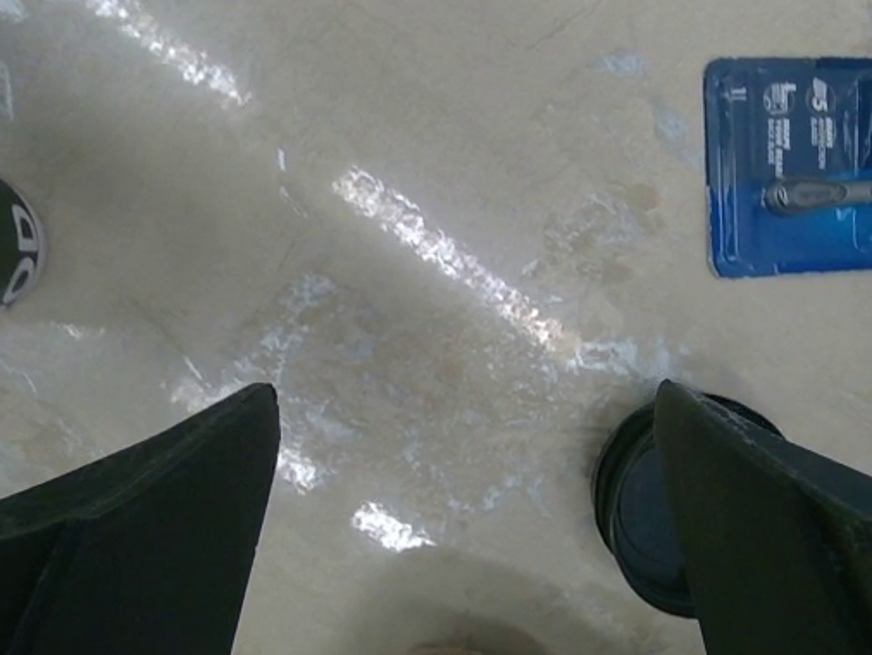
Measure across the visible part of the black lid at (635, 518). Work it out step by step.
Real span ≈ 7.5 cm
Edge pixels: (617, 430), (654, 605)
Apparent span = √((654 − 617)² + (605 − 430)²) = 179 px
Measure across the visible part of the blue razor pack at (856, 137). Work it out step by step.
Real span ≈ 10.2 cm
Edge pixels: (856, 58), (857, 268)
Apparent span = √((857 − 856)² + (268 − 58)²) = 210 px
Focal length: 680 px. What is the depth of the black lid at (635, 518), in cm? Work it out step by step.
Distance = focal length × real span / apparent span = 680 × 7.5 / 179 = 28.5 cm
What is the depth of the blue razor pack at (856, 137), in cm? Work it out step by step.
Distance = focal length × real span / apparent span = 680 × 10.2 / 210 = 33.0 cm
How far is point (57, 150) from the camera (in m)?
0.286
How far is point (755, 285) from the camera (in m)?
0.329
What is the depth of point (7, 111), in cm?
28.3
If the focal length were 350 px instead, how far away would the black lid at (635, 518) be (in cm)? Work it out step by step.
Distance = focal length × real span / apparent span = 350 × 7.5 / 179 = 14.7 cm
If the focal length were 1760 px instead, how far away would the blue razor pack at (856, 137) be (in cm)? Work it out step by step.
Distance = focal length × real span / apparent span = 1760 × 10.2 / 210 = 85.5 cm
